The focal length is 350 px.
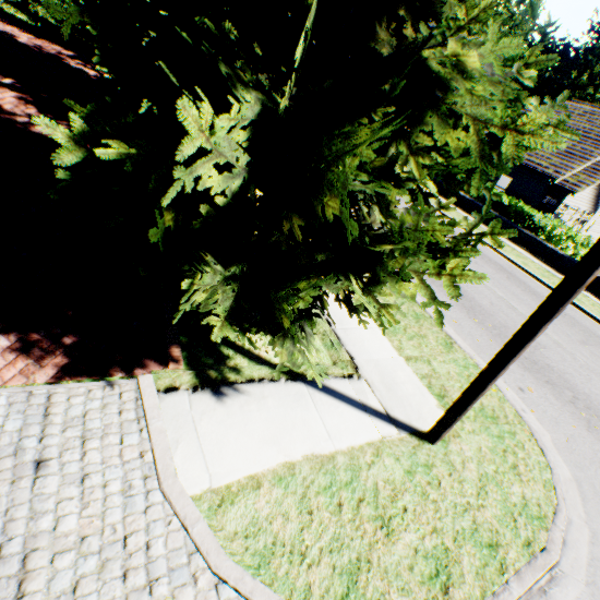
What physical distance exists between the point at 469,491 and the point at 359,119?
4780 mm

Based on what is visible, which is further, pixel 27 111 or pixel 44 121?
pixel 27 111

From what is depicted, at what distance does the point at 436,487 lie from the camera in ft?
14.8

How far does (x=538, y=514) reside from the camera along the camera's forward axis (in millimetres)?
4693

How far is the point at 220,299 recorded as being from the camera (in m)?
3.48

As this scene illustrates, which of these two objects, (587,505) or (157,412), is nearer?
(157,412)

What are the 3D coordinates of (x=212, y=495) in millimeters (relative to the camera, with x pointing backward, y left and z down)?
(-3541, 908, 2026)

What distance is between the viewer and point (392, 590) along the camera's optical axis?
3.36 meters

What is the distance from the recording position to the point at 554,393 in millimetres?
7648

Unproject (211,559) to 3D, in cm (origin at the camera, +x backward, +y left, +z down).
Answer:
(-309, 81, 236)

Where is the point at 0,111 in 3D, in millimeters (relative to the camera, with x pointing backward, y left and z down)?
(-7460, 6259, -3923)

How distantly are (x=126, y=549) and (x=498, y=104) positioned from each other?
492 centimetres

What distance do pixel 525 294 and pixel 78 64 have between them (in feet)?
55.3

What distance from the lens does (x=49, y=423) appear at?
12.1ft

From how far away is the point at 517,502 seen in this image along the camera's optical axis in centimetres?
475

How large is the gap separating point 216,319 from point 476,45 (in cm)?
309

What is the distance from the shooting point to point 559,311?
377cm

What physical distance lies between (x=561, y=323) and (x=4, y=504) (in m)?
14.0

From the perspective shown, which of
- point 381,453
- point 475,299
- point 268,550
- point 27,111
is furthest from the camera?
point 475,299

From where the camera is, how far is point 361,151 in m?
2.07

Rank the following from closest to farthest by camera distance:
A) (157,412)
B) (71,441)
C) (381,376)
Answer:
1. (71,441)
2. (157,412)
3. (381,376)

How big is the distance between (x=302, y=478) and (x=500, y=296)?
10319mm

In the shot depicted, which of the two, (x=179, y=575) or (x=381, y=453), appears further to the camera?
(x=381, y=453)
